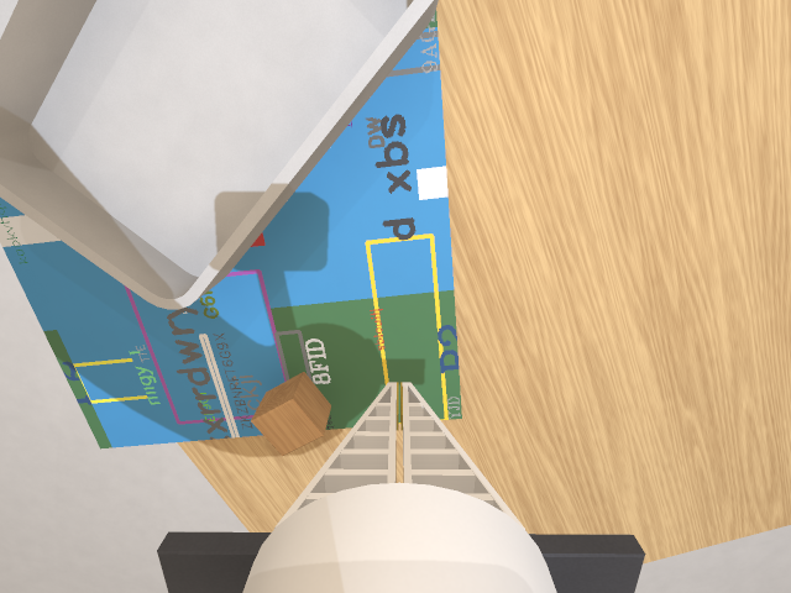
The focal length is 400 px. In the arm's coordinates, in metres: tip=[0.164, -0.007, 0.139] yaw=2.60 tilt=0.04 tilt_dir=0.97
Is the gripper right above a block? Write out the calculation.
Block: pixel (292, 414)
Spot straight below the gripper: (399, 312)
Gap right in the picture ≈ -0.065 m
Gap up in the picture ≈ -0.054 m
Picture right, in the arm's axes = (cos(yaw), sin(yaw)) = (cos(2.60), sin(2.60)) = (-0.857, 0.516)
Picture up, in the arm's axes = (-sin(yaw), cos(yaw)) = (-0.516, -0.857)
Move = gap right × picture right + gap up × picture up = -0.065 × (-0.857, 0.516) + (-0.054) × (-0.516, -0.857) = (0.084, 0.013) m
Target = tip + move = (0.164, -0.007) + (0.084, 0.013) = (0.248, 0.006) m
Distance to move = √(0.084² + 0.013²) = 0.085 m
Lined up (within 0.02 m)? 0.085 ≥ 0.02, so no
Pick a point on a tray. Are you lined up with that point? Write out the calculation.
Tray: pixel (181, 121)
Spot straight below the gripper: (399, 312)
Gap right in the picture ≈ -0.116 m
Gap up in the picture ≈ 0.112 m
Picture right, in the arm's axes = (cos(yaw), sin(yaw)) = (cos(2.60), sin(2.60)) = (-0.857, 0.516)
Picture up, in the arm's axes = (-sin(yaw), cos(yaw)) = (-0.516, -0.857)
Move = gap right × picture right + gap up × picture up = -0.116 × (-0.857, 0.516) + 0.112 × (-0.516, -0.857) = (0.042, -0.156) m
Target = tip + move = (0.164, -0.007) + (0.042, -0.156) = (0.206, -0.163) m
Distance to move = √(0.042² + (-0.156)²) = 0.162 m
Lined up (within 0.02 m)? 0.162 ≥ 0.02, so no
